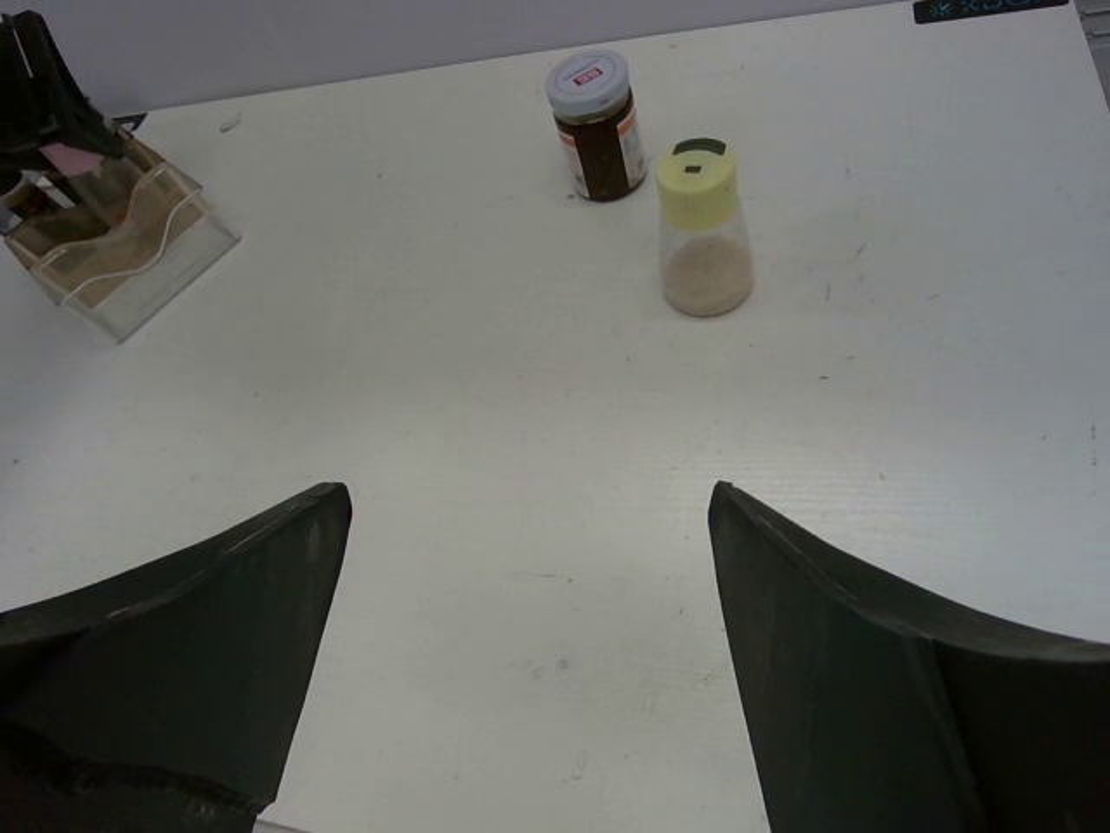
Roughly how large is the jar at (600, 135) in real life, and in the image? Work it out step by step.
Real size: about 10.6 cm
Endpoints: (581, 55), (616, 198)
Apparent size = sqrt((616 - 581)^2 + (198 - 55)^2) = 147 px
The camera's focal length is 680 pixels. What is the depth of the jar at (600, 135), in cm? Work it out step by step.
Depth = focal length * real size / apparent size = 680 * 10.6 / 147 = 49.0 cm
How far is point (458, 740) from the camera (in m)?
0.371
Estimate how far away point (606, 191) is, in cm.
54.4
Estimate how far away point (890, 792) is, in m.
0.072
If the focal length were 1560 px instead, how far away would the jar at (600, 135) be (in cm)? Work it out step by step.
Depth = focal length * real size / apparent size = 1560 * 10.6 / 147 = 112.5 cm
